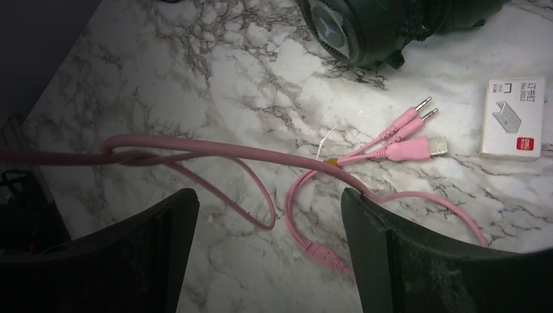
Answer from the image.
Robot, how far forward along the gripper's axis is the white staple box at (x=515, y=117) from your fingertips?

2.3 in

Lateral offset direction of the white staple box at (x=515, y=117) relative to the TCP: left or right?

right

